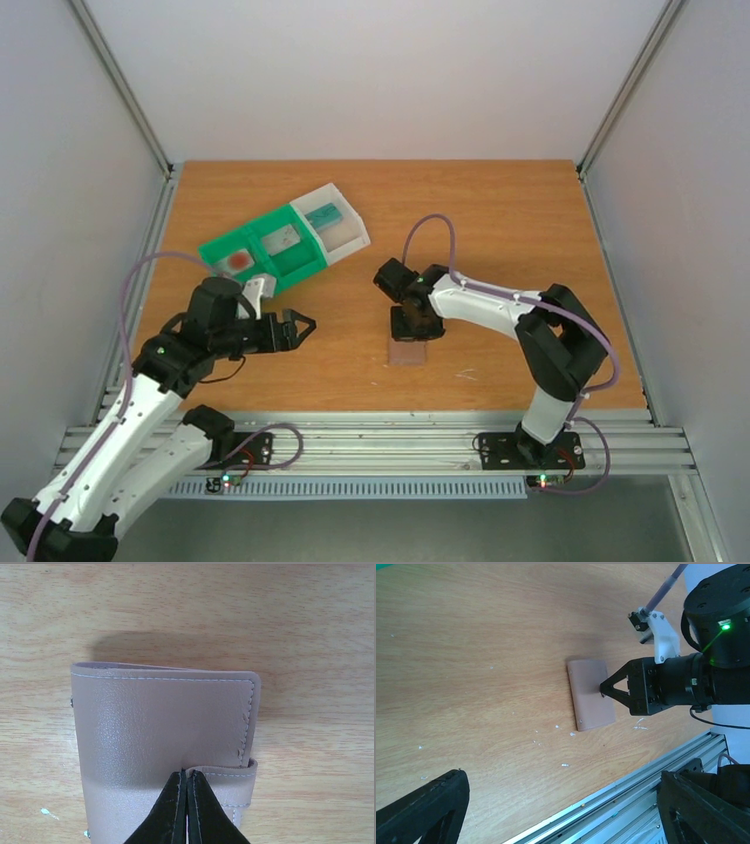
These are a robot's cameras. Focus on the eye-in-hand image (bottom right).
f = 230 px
Give the lateral move that would center the gripper on the holder @ (589, 695).
4 centimetres to the right, roughly.
The gripper should point straight at the aluminium rail @ (621, 798). How far must it move in each in-plane direction?
It needs 10 centimetres to the right and 24 centimetres down.
Robot self-check: advance 11 centimetres in gripper direction; still short of the holder @ (589, 695)?
Yep.
What's the remaining forward stroke to the aluminium rail @ (621, 798)?
Roughly 21 centimetres ahead of the tips.
